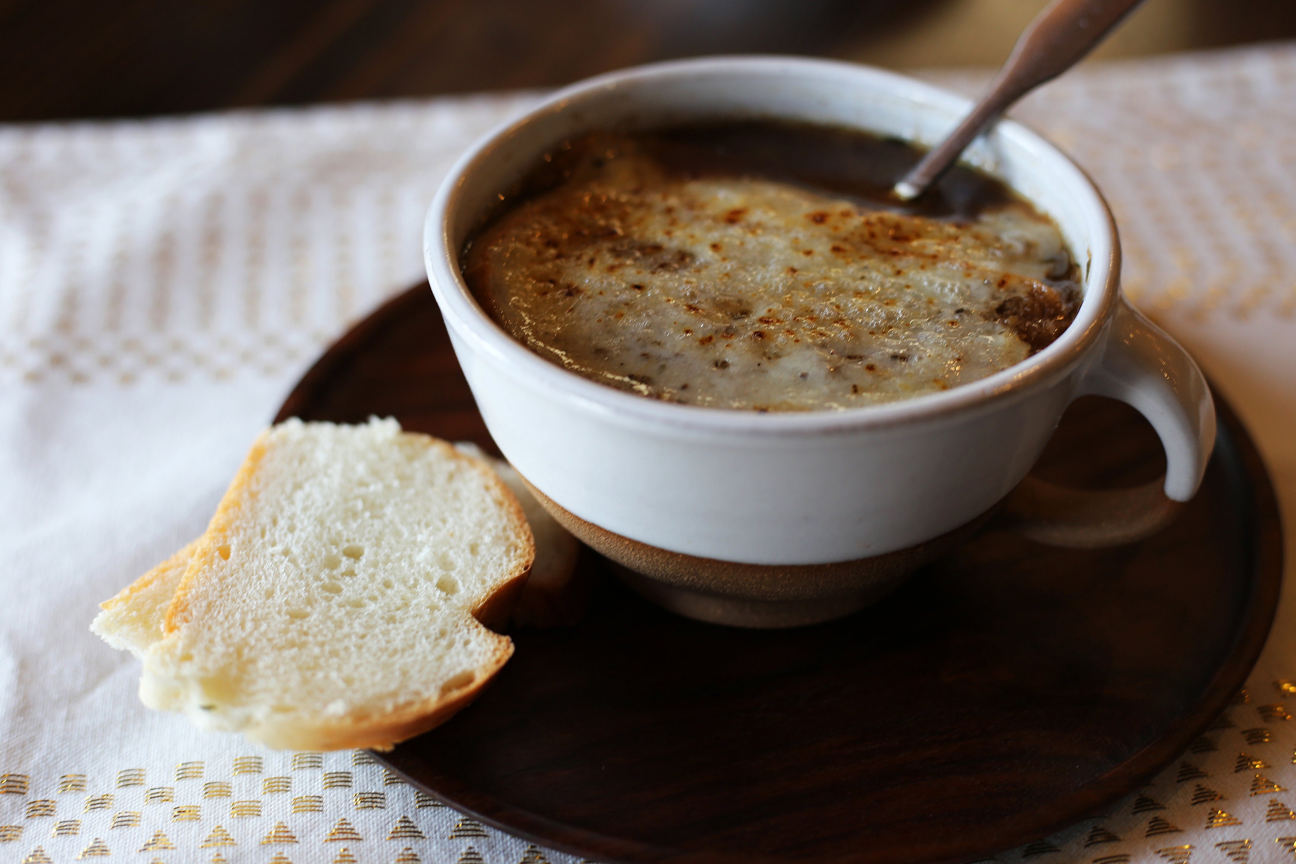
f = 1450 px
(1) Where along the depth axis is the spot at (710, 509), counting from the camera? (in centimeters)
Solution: 23.5
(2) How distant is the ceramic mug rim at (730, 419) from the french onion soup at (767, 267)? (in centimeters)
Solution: 5.8
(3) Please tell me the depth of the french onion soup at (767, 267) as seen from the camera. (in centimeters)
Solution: 27.0
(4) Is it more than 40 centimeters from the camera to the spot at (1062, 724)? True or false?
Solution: false
